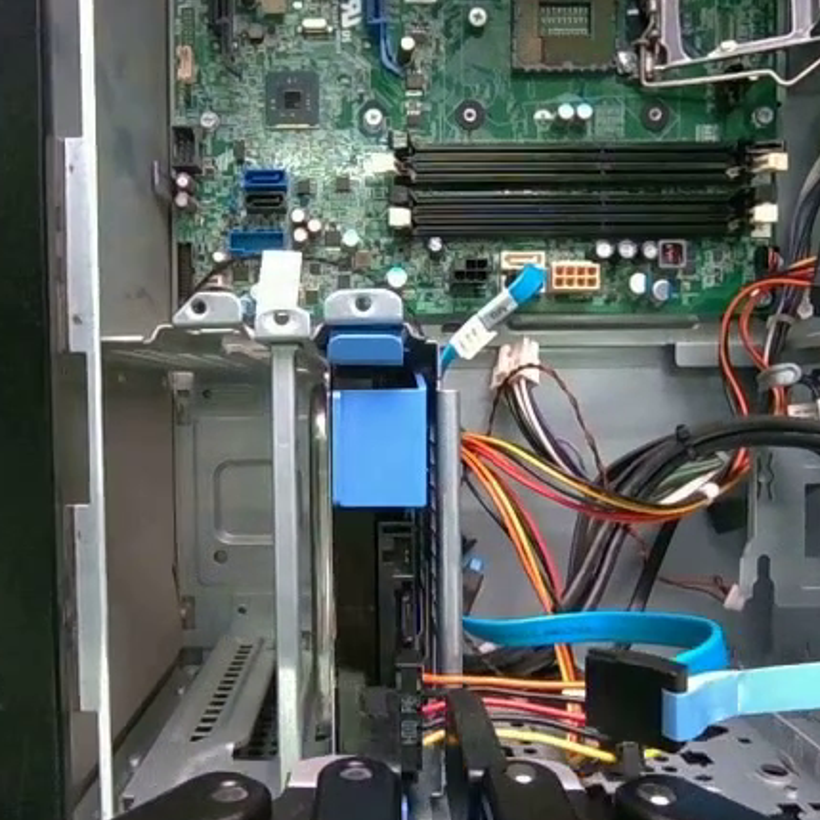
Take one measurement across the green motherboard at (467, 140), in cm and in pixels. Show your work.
True size ≈ 24.2 cm
Edges: (172, 140), (773, 140)
Apparent size = 773 - 172 = 601 px
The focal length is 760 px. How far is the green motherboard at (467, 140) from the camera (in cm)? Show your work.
Distance = focal length * true size / apparent size = 760 * 24.2 / 601 = 30.6 cm
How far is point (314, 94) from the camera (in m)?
0.303
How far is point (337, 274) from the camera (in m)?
0.307
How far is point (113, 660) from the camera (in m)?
0.220
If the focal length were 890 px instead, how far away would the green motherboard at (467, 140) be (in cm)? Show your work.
Distance = focal length * true size / apparent size = 890 * 24.2 / 601 = 35.8 cm
